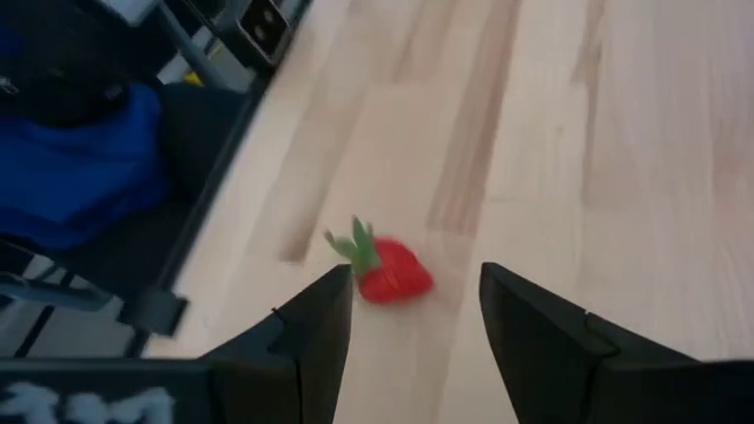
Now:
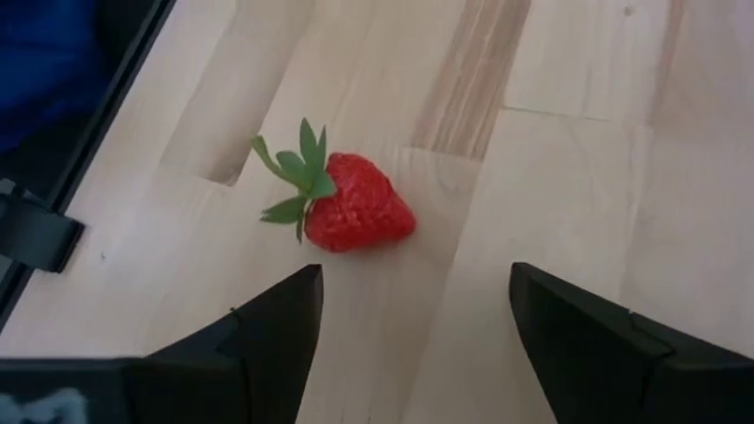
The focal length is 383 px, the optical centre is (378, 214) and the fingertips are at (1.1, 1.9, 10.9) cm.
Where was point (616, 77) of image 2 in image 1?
[558, 173]
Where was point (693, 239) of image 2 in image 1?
[620, 280]
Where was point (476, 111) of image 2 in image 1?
[468, 202]
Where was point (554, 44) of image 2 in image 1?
[515, 154]
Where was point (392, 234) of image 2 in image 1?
[418, 292]
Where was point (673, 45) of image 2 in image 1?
[591, 150]
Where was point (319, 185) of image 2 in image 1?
[369, 260]
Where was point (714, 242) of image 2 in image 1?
[634, 282]
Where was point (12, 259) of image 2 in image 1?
[134, 328]
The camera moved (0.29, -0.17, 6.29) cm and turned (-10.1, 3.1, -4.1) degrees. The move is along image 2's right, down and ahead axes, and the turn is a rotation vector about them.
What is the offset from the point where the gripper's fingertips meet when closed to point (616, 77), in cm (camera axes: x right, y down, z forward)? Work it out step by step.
In image 1: (558, 173)
Lens distortion: small
Without the rotation = (558, 173) rotated by (10.1, -3.1, 4.1) degrees = (543, 117)
Shift in x = 543 - 616 = -73 px
Pixels from centre = 543 - 378 = 165 px
Depth = (focal length × move right - pixels from centre × move ahead) / shift = (383 × 0.29 - 165 × 6.29) / (-73) = (111.07 - 1037.85) / (-73) = -926.78 / (-73) = 12.7 cm
Right of the camera = (x - centre x) × depth / focal length = (616 - 378) × 12.7 / 383 = 7.9 cm
Down from the camera = (y - centre y) × depth / focal length = (77 - 214) × 12.7 / 383 = -4.5 cm
From the fingertips = (right, down, depth) - fingertips = (7.9, -4.5, 12.7) - (1.1, 1.9, 10.9) = (6.8, -6.4, 1.8) cm
Is that point where the fingertips would close? no
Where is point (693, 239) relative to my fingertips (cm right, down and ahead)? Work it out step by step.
In image 1: (620, 280)
Lens distortion: small
Without the rotation = (620, 280) rotated by (10.1, -3.1, 4.1) degrees = (585, 226)
Shift in x = 585 - 693 = -108 px
Pixels from centre = 585 - 378 = 207 px
Depth = (focal length × move right - pixels from centre × move ahead) / shift = (383 × 0.29 - 207 × 6.29) / (-108) = (111.07 - 1302.03) / (-108) = -1190.96 / (-108) = 11.0 cm
Right of the camera ≈ 9.2 cm
Down from the camera ≈ 0.7 cm
From the fingertips = (right, down, depth) - fingertips = (9.2, 0.7, 11.0) - (1.1, 1.9, 10.9) = (8.1, -1.2, 0.1) cm
Is that point where the fingertips would close? no
